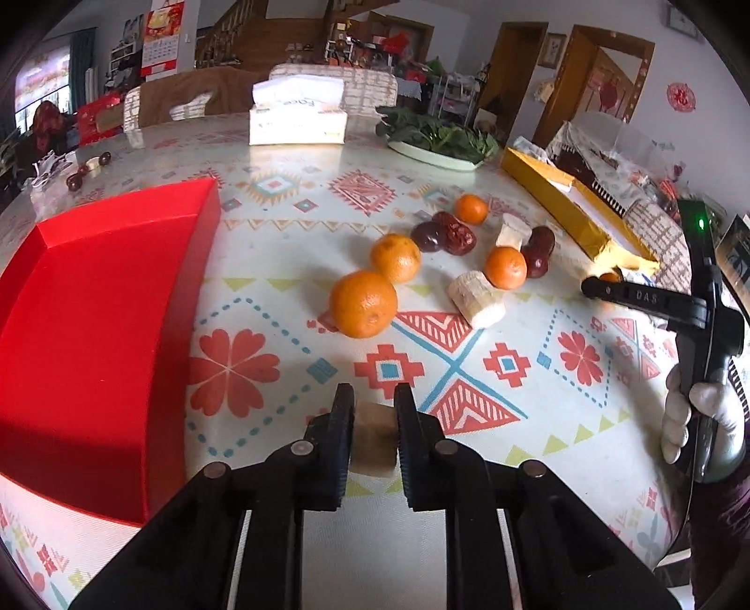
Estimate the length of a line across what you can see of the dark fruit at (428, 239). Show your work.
Real size ≈ 2.4 cm
Opposite edges: (428, 221), (428, 252)
Apparent size = 252 - 221 = 31 px
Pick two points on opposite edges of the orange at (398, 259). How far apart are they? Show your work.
Real size ≈ 3.2 cm
Opposite edges: (377, 240), (416, 274)
Apparent size = sqrt((416 - 377)^2 + (274 - 240)^2) = 52 px
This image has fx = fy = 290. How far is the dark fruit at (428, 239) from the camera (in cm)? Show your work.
Depth = focal length * real size / apparent size = 290 * 2.4 / 31 = 22.5 cm
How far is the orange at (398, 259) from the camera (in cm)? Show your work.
Depth = focal length * real size / apparent size = 290 * 3.2 / 52 = 17.8 cm
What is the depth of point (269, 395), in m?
0.128
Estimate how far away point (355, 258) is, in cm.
20.3
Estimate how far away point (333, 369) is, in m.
0.144
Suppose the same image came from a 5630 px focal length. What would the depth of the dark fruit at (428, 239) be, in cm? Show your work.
Depth = focal length * real size / apparent size = 5630 * 2.4 / 31 = 435.9 cm
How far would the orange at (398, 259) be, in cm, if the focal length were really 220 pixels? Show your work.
Depth = focal length * real size / apparent size = 220 * 3.2 / 52 = 13.5 cm
